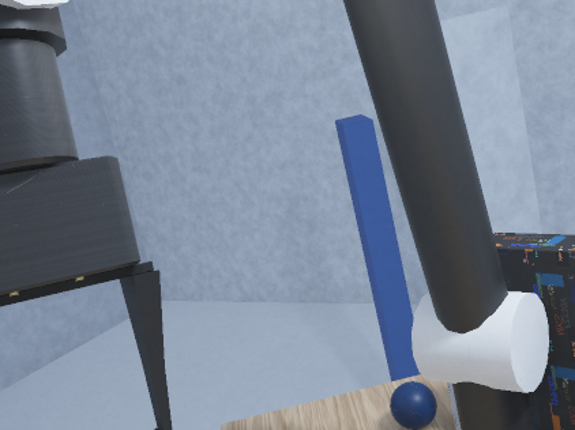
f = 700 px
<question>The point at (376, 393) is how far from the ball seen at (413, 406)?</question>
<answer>0.164 m.</answer>
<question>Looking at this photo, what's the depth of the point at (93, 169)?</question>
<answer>0.392 m.</answer>
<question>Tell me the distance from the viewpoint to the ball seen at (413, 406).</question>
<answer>0.955 m.</answer>
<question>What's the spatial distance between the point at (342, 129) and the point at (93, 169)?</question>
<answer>1.938 m.</answer>
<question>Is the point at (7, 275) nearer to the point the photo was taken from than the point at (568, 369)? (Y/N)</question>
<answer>Y.</answer>
